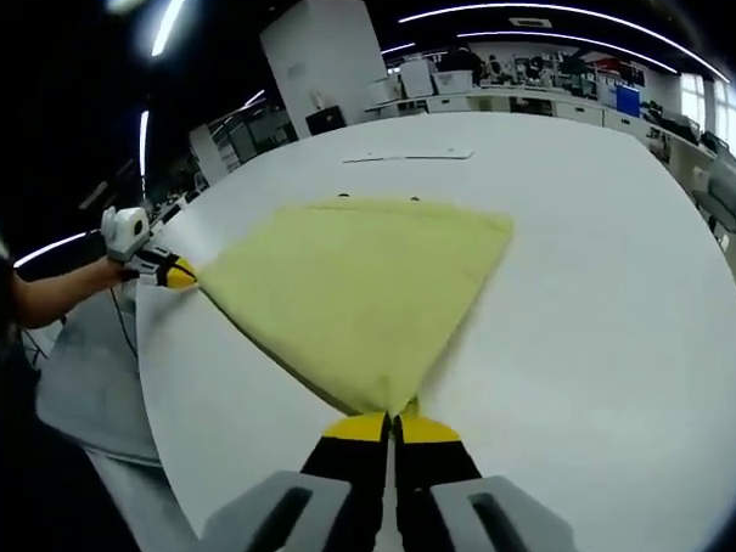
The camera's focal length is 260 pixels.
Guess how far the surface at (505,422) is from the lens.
103 mm
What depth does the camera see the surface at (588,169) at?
272 mm
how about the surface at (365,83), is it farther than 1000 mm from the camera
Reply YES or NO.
YES
